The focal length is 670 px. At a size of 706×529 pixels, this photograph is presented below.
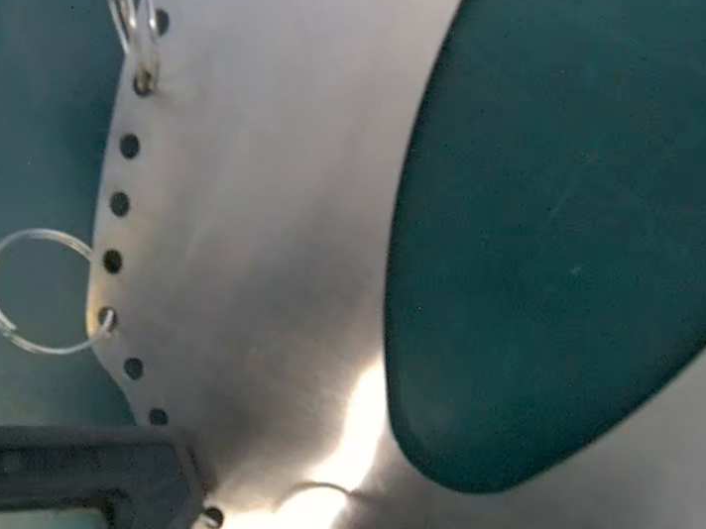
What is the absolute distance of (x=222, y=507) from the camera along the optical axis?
0.113 metres

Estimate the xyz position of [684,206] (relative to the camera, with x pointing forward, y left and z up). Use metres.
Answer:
(0.100, -0.044, 0.007)

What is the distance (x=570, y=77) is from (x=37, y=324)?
0.101 metres

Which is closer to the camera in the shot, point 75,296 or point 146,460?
point 146,460

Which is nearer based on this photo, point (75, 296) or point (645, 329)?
point (645, 329)

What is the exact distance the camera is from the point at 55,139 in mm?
122

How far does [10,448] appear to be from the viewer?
7.2cm

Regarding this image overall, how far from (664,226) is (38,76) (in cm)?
10.9

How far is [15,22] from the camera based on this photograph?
0.124 m

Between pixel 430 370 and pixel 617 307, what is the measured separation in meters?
0.027

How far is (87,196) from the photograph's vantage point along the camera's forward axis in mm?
121

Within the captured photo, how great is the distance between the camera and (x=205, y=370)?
11.3cm

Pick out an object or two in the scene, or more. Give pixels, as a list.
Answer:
- keyring [107,322]

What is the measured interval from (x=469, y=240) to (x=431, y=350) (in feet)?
0.055

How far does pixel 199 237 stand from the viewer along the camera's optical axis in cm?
11.2

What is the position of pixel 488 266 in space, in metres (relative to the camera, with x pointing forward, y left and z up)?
(0.106, -0.020, -0.001)

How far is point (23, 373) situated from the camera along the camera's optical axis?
0.408 feet
